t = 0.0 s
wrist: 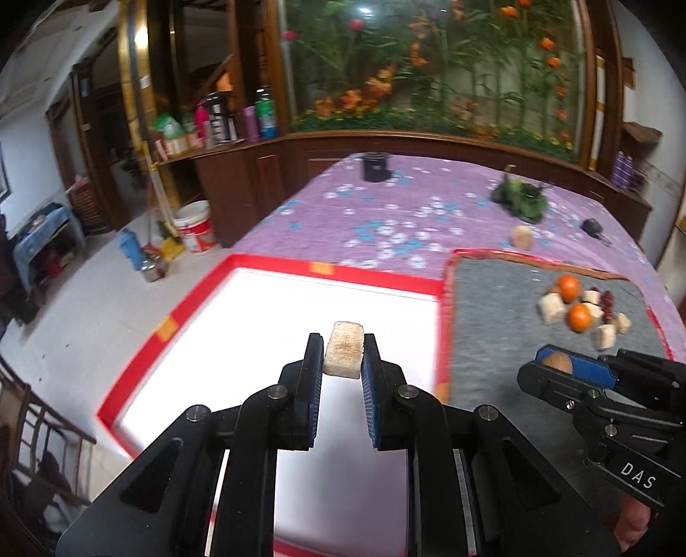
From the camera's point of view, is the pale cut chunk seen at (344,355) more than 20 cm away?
No.
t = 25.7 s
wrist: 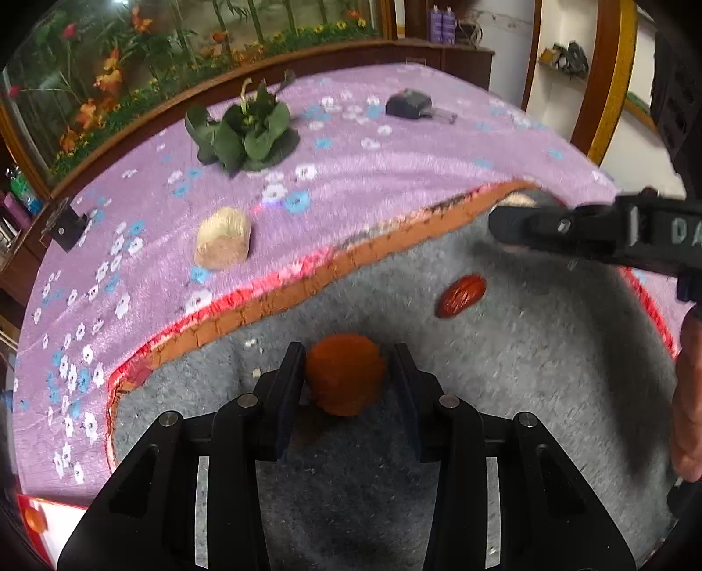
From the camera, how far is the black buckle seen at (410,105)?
About 26.6 cm.
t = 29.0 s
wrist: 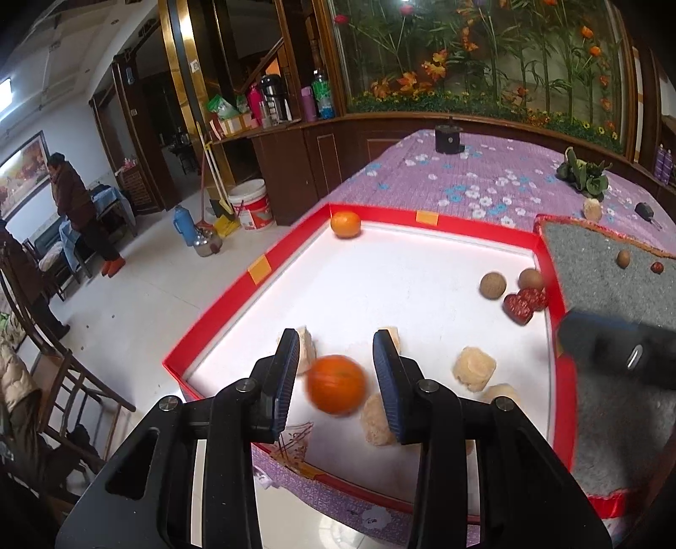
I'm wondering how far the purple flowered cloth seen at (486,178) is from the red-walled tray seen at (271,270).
About 41.0 cm.
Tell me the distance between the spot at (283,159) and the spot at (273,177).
About 18.2 cm.
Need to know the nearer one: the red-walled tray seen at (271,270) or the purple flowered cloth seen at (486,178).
The red-walled tray.
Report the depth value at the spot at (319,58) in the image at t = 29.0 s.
About 121.5 cm.
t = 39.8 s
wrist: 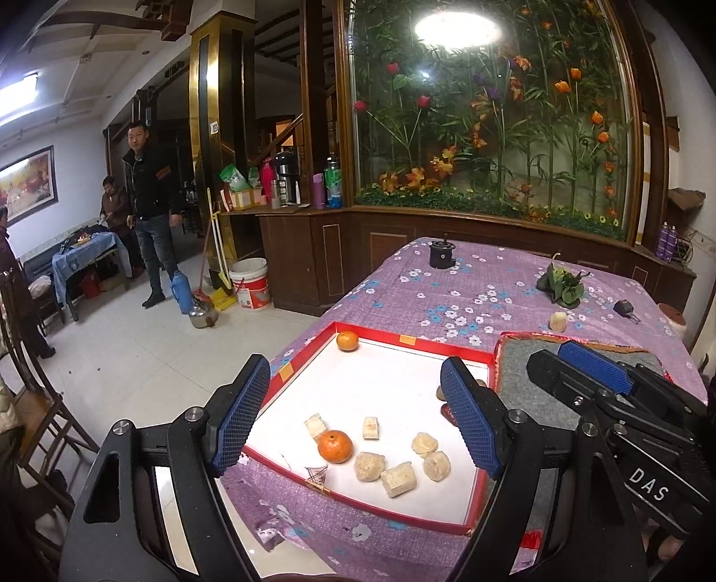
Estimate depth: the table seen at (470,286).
About 61.8 cm.
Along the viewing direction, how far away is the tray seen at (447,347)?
About 39.0 cm.
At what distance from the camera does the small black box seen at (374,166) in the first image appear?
About 55.7 cm.
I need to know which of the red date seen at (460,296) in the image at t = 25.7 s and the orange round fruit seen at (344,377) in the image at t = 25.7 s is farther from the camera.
The red date.
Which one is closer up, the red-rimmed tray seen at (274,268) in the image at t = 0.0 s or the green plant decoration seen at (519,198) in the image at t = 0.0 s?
The red-rimmed tray.
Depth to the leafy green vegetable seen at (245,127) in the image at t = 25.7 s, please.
About 24.2 cm.
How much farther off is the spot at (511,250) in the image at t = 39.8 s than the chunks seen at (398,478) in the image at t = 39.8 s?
About 61.5 cm.
